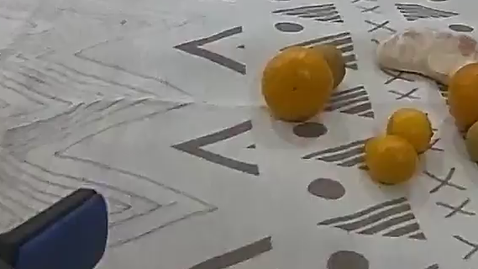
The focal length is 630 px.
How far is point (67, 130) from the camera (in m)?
0.310
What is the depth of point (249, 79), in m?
0.369
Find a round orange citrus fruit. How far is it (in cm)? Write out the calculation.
Position in the image: (391, 161)
Endpoints: (365, 159), (417, 159)
Size in pixels = 417 - 365 = 52 px
Actual size ≈ 2.6 cm
Distance = focal length * actual size / size in pixels = 630 * 2.6 / 52 = 31.5 cm
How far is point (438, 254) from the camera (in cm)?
26.6
